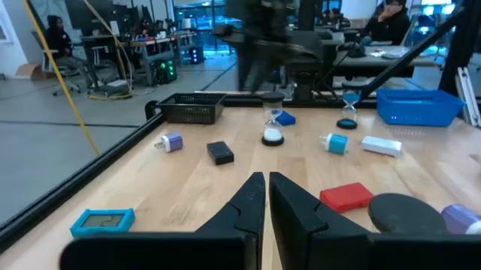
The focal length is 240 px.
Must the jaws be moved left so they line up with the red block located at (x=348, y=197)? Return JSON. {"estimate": false}
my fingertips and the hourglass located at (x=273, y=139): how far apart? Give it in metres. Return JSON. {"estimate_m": 0.378}
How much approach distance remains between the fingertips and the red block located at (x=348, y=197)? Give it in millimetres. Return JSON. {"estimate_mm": 170}
